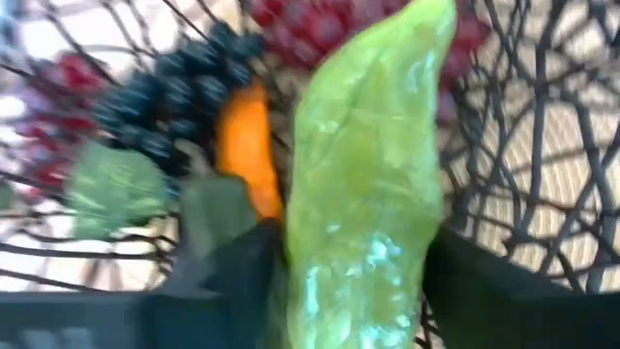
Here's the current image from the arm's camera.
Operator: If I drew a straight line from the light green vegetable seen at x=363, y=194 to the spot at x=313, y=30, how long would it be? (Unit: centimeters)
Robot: around 12.3cm
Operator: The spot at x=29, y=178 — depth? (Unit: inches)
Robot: around 10.6in
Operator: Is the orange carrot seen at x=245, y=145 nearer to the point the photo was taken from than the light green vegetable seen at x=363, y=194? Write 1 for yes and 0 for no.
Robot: 0
